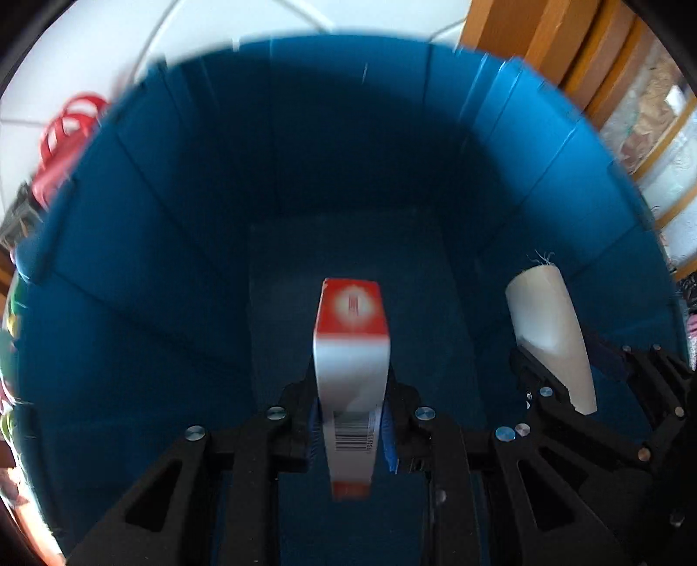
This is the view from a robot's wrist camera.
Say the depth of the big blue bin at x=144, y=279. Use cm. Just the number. 14.9
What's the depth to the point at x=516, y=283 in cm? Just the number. 16.6
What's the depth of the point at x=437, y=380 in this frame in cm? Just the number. 32.9
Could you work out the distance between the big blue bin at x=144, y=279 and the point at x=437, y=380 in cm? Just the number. 34.1
